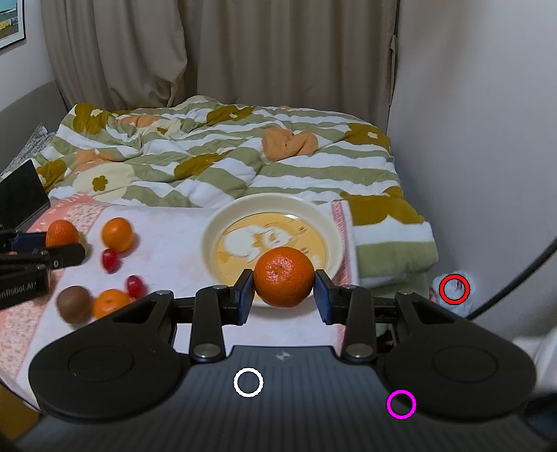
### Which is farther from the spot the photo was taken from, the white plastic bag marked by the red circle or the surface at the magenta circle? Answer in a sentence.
I'd go with the white plastic bag marked by the red circle.

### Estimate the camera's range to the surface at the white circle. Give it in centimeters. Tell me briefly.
Roughly 4.6 cm.

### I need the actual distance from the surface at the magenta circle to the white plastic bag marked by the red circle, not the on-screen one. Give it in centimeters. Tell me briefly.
Around 75.1 cm.

